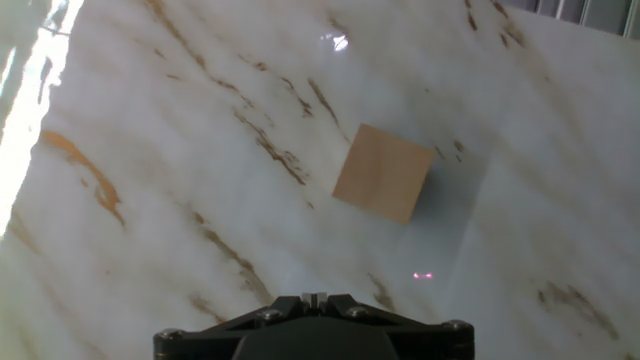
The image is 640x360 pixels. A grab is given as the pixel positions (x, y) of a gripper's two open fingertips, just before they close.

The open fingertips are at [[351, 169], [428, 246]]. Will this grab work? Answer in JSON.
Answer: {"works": false, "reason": "finger_hits_object"}

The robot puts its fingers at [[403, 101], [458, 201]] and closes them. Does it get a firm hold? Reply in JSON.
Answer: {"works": false, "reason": "slips"}

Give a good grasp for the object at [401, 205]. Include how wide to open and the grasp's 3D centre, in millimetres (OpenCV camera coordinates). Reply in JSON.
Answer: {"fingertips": [[332, 157], [426, 194]], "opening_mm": 80, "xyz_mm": [44, 0, 357]}

